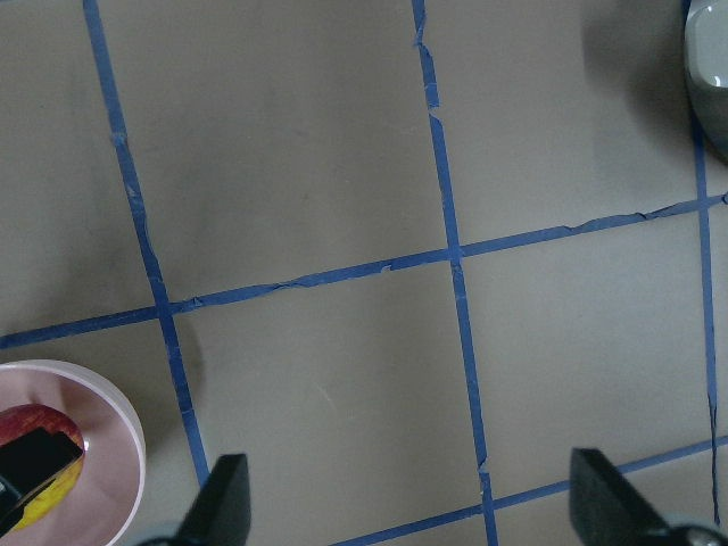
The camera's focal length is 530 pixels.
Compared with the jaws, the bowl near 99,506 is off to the left.
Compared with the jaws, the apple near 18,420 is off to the left.
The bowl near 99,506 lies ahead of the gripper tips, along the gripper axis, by 22.9 cm.
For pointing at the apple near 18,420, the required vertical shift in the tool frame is down.
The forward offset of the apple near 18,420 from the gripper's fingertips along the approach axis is 18.6 cm.
